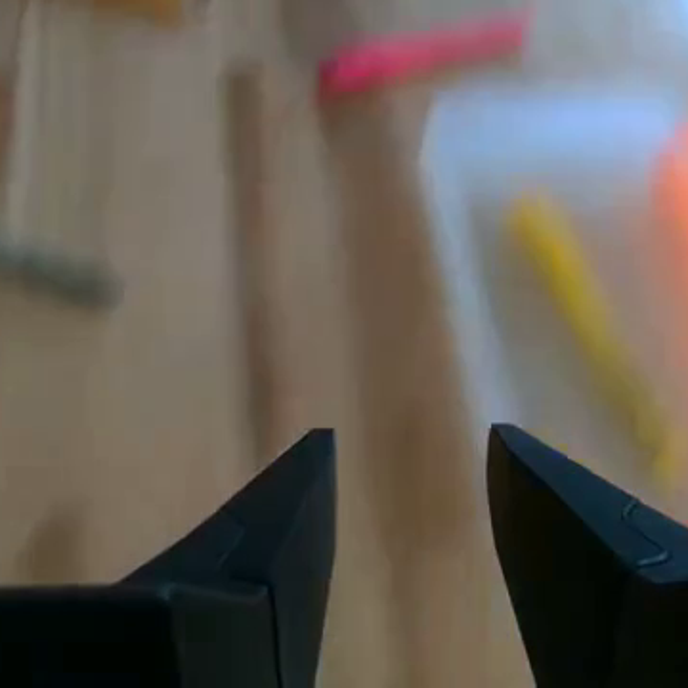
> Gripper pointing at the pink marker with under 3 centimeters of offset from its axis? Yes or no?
no
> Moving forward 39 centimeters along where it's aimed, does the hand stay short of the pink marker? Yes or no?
no
